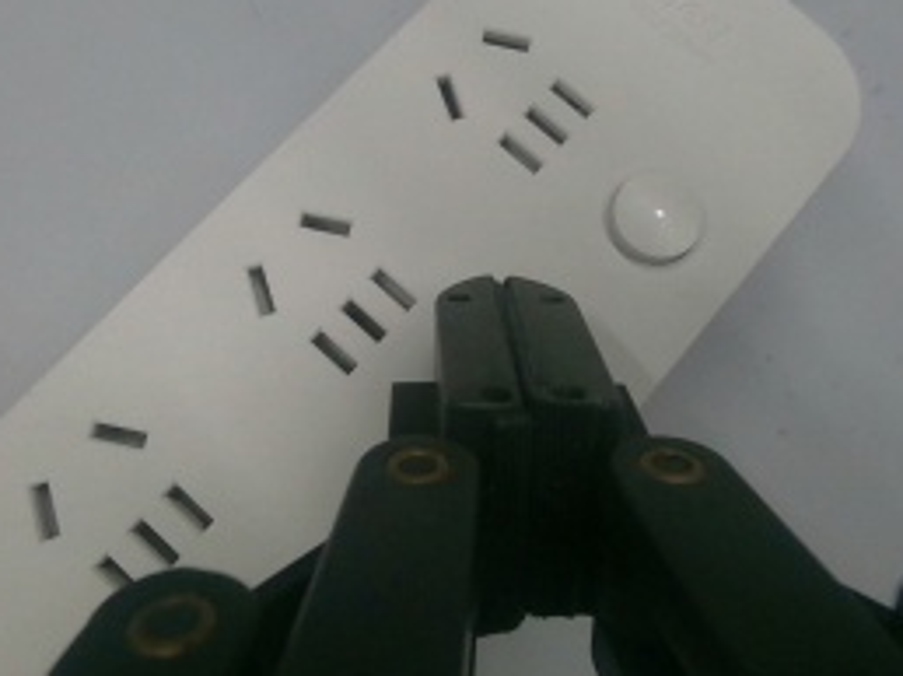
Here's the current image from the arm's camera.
Operator: What's the grasp width for the round button at pixel <656, 215> (millimeters)?
Robot: 15 mm
Operator: How far is the round button at pixel <656, 215> from where the picture was taken?
A. 116 mm
B. 205 mm
C. 361 mm
Robot: A
Operator: What is the distance between the camera and the strip at pixel <204, 401>?
A. 58 mm
B. 108 mm
C. 201 mm
Robot: B
